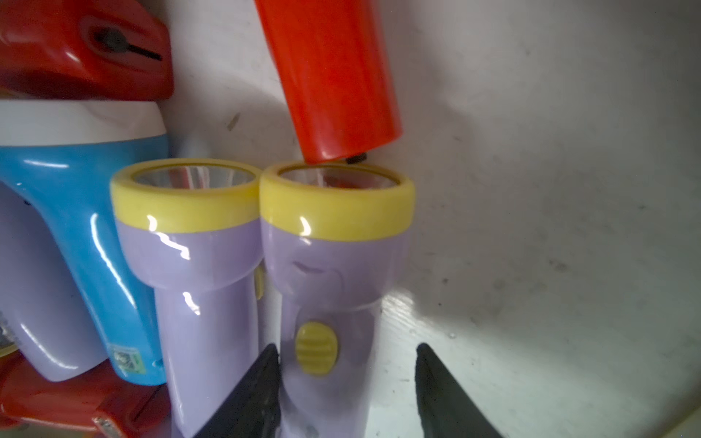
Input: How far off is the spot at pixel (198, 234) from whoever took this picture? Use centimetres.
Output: 7.0 centimetres
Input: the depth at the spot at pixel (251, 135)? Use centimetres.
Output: 10.0 centimetres
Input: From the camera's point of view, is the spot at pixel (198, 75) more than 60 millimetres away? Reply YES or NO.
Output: YES
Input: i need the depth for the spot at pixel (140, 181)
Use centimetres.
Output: 7.4 centimetres
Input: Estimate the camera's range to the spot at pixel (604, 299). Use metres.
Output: 0.090 metres
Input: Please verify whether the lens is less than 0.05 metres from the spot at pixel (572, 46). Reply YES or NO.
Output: NO
